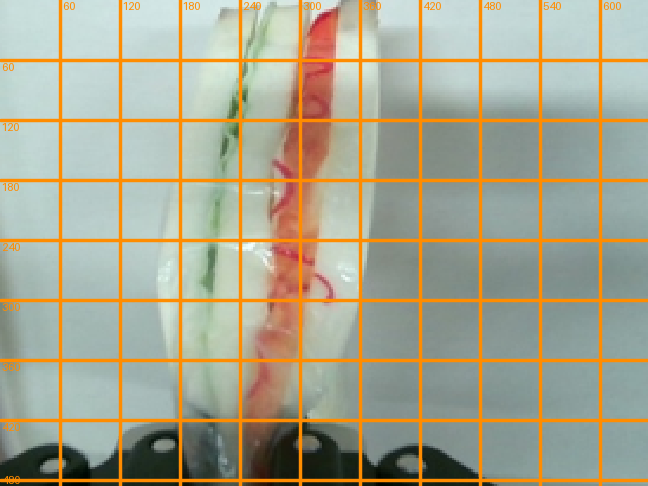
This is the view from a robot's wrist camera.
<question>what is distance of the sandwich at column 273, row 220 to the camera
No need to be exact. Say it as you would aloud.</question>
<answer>fourteen centimetres</answer>
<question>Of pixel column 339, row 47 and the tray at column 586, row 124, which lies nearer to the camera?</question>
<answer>pixel column 339, row 47</answer>
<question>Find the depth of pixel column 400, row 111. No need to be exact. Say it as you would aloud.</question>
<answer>twenty-two centimetres</answer>
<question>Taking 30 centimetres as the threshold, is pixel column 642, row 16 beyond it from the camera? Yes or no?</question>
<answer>no</answer>
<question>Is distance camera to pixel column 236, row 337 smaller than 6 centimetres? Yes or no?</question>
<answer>no</answer>
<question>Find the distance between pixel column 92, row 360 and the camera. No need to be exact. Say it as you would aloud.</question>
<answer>twenty-seven centimetres</answer>
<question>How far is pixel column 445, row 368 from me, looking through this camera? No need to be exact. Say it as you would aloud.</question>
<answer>twenty-six centimetres</answer>
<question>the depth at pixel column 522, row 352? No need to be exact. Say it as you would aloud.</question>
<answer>twenty-six centimetres</answer>
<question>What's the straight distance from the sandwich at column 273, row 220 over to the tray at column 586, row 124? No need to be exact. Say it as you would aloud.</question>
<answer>fourteen centimetres</answer>
